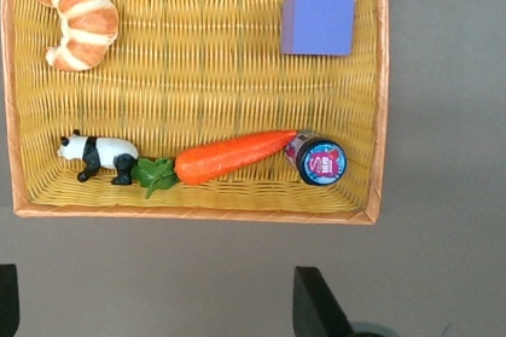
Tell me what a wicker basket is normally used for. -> A wicker basket is normally used for holding, storing or carrying things.
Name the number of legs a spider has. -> A spider has eight legs.
Does the tray at (15, 64) appear on the left or right relative to the tool tip? Reply in plain English. -> In this image, the tray at (15, 64) sits on the gripper's left.
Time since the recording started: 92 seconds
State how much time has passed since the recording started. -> 92 seconds have passed since the recording started.
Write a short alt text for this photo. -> A wicker basket on a grey surface holds a toy panda, a carrot, a croissant, a purple-blue block and a small round container.
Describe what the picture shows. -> The picture shows a yellow woven basket with a panda figurine, an orange carrot, a croissant, a purple-blue box-shaped object and a small dark-lidded container inside, with dark gripper fingers at the bottom edge.
What is the depth value of the tray at (15, 64)? Reply in plain English. -> The image puts the tray at (15, 64) at a depth of 0.490 m.
